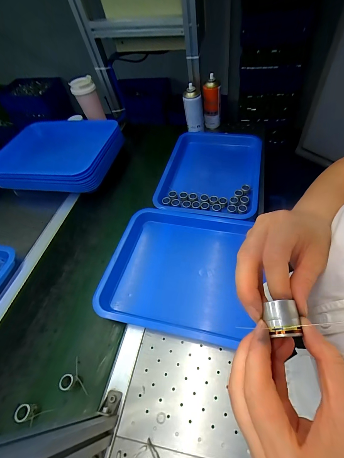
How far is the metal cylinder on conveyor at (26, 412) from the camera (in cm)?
40.6
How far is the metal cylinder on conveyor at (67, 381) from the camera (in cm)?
42.8
